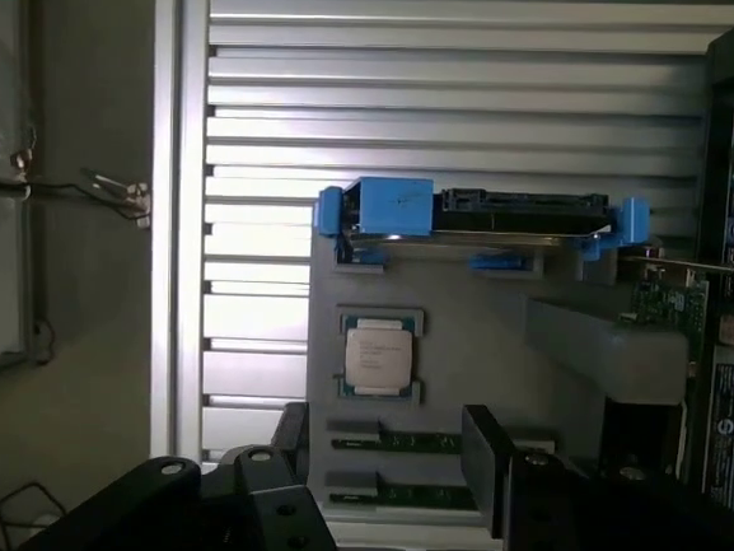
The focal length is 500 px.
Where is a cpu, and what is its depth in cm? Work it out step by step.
Location: (379, 354)
Edges: (377, 394), (380, 319)
Size in the image = √((380 - 377)² + (394 - 319)²) = 75 px
Real size ≈ 4.8 cm
Depth = focal length × real size / size in the image = 500 × 4.8 / 75 = 32.0 cm
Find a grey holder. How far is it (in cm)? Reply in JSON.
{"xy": [472, 316], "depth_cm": 33.1}
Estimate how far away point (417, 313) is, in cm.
32.2
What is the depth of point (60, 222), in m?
1.169
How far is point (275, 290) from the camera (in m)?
0.344
